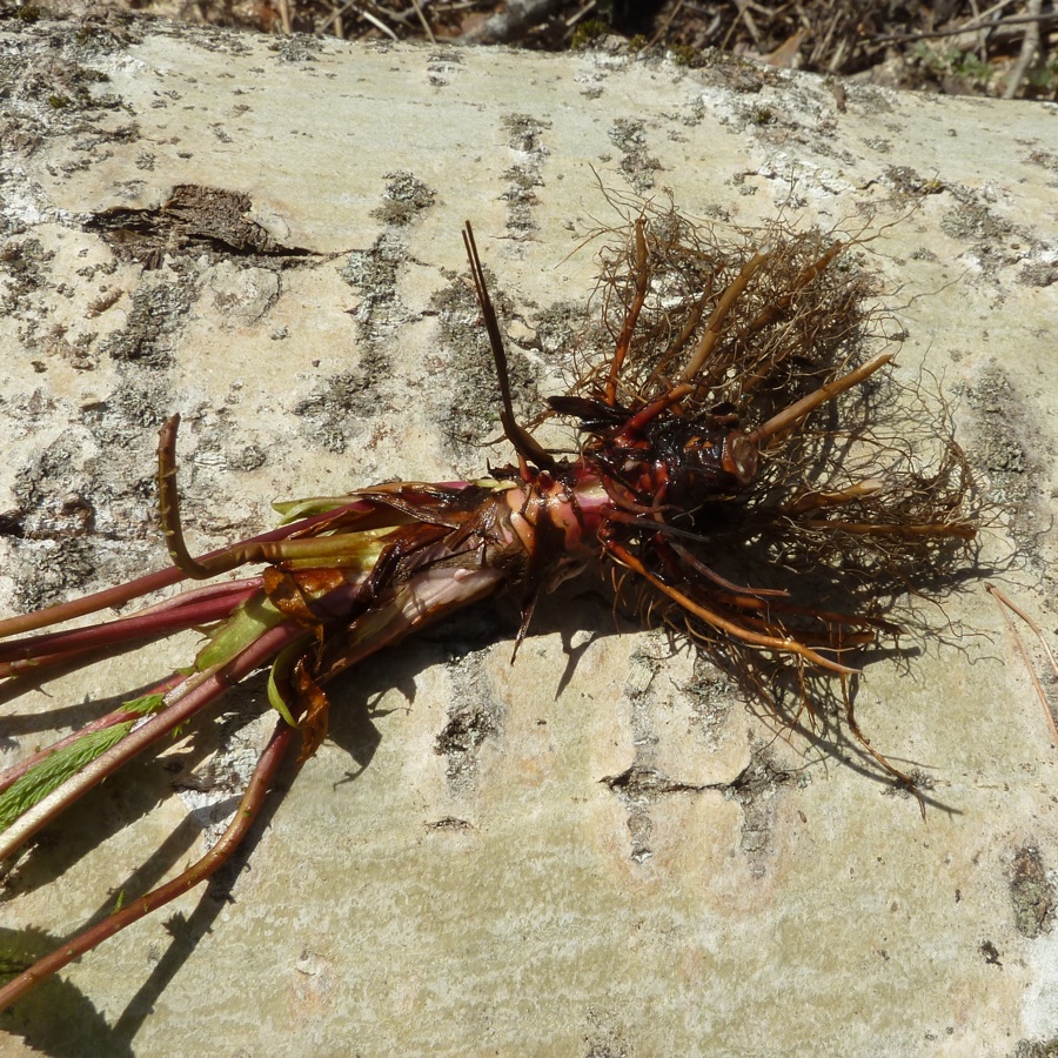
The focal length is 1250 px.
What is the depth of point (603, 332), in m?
0.234
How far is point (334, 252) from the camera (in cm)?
23.9
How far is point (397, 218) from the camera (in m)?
0.243
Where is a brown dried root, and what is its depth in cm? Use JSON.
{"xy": [810, 437], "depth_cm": 22.1}
